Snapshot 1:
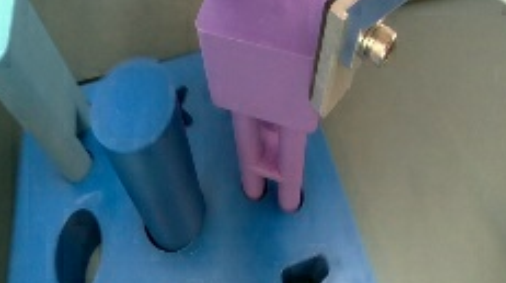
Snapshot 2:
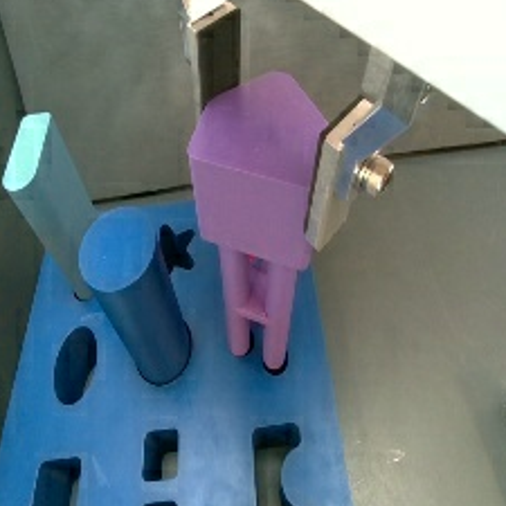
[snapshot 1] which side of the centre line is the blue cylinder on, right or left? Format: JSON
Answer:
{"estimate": "left"}
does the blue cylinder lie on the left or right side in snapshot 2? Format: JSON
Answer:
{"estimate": "left"}
